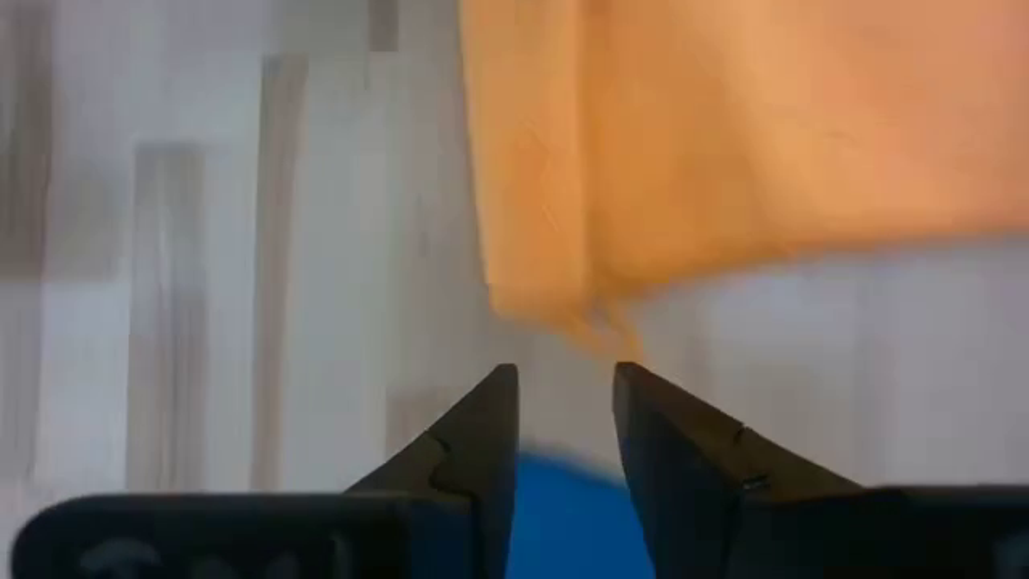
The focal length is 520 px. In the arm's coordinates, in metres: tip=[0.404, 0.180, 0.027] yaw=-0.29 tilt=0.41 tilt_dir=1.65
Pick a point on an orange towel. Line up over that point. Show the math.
Orange towel: pixel (873, 111)
Where the gripper would land: (570, 364)
Error right in the image ≈ 0.073 m
Error up in the image ≈ 0.063 m
Image right, in the arm's axes = (cos(yaw), sin(yaw)) = (cos(-0.29), sin(-0.29)) = (0.958, -0.286)
Image up, in the arm's axes = (-sin(yaw), cos(yaw)) = (0.286, 0.958)
Move = error right * image right + error up * image up = 0.073 * (0.958, -0.286) + 0.063 * (0.286, 0.958) = (0.088, 0.039) m
Goal = tip + move = (0.404, 0.180) + (0.088, 0.039) = (0.492, 0.219) m
Distance to move = sqrt(0.088^2 + 0.039^2) = 0.096 m
Lined up already (within 0.02 m)? 0.096 >= 0.02, so no
